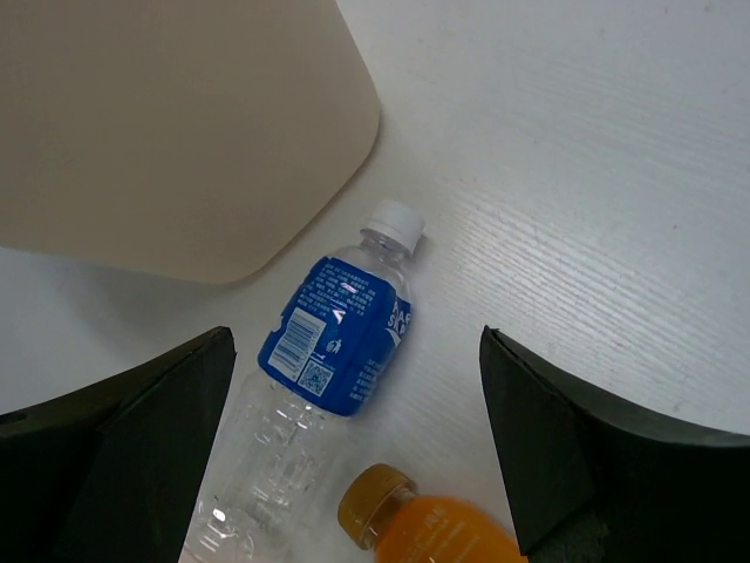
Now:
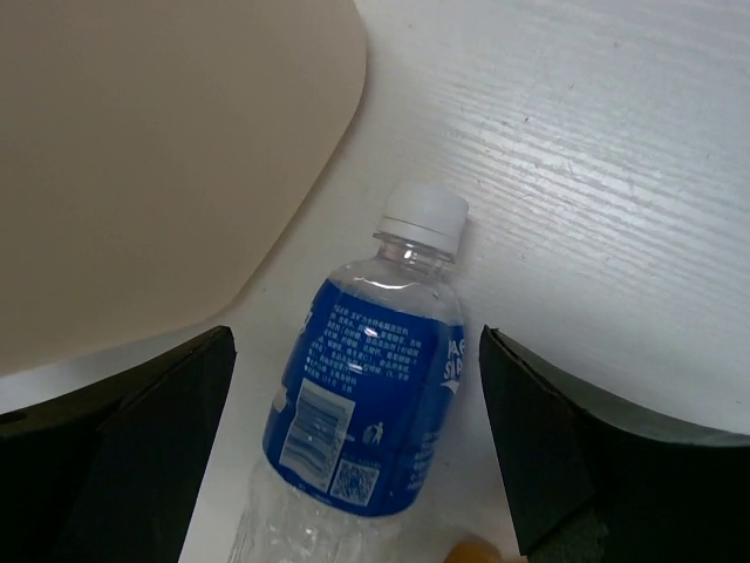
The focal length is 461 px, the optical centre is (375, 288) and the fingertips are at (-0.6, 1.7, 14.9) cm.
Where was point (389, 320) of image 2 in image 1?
[358, 275]
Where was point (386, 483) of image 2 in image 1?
[336, 385]
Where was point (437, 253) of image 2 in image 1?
[399, 247]
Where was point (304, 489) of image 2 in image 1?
[280, 381]
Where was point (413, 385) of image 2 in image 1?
[365, 319]
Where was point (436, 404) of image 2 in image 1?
[380, 341]
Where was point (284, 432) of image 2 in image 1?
[275, 343]
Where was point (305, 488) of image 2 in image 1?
[281, 379]
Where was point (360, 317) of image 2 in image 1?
[340, 270]
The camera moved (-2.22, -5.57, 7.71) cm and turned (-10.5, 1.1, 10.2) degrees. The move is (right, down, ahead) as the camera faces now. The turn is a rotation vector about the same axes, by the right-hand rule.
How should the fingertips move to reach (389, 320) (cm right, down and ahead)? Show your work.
Same point in image 1: (358, 275)
Lens distortion: small
Without the rotation = (358, 275) rotated by (10.5, -1.1, -10.2) degrees = (339, 194)
Disparity in y = 194 - 320 = -126 px
Pixels from centre = 194 - 288 = -94 px
Depth = (focal length × move down - pixels from centre × move ahead) / disparity = (461 × (-5.57) - (-94) × 7.71) / (-126) = (-2567.77 - (-724.74)) / (-126) = -1843.03 / (-126) = 14.6 cm
Right of the camera = (x - centre x) × depth / focal length = (389 - 375) × 14.6 / 461 = 0.4 cm
Down from the camera = (y - centre y) × depth / focal length = (320 - 288) × 14.6 / 461 = 1.0 cm
Offset = (right, down, depth) - fingertips = (0.4, 1.0, 14.6) - (-0.6, 1.7, 14.9) = (1.0, -0.7, -0.3) cm
Is that point where the fingertips would close? yes
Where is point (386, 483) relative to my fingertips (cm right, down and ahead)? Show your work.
Same point in image 1: (336, 385)
Lens distortion: small
Without the rotation = (336, 385) rotated by (10.5, -1.1, -10.2) degrees = (338, 306)
Disparity in y = 306 - 483 = -177 px
Pixels from centre = 306 - 288 = 18 px
Depth = (focal length × move down - pixels from centre × move ahead) / disparity = (461 × (-5.57) - 18 × 7.71) / (-177) = (-2567.77 - 138.78) / (-177) = -2706.55 / (-177) = 15.3 cm
Right of the camera = (x - centre x) × depth / focal length = (386 - 375) × 15.3 / 461 = 0.4 cm
Down from the camera = (y - centre y) × depth / focal length = (483 - 288) × 15.3 / 461 = 6.5 cm
Offset = (right, down, depth) - fingertips = (0.4, 6.5, 15.3) - (-0.6, 1.7, 14.9) = (1.0, 4.8, 0.4) cm
Is that point where the fingertips would close? no
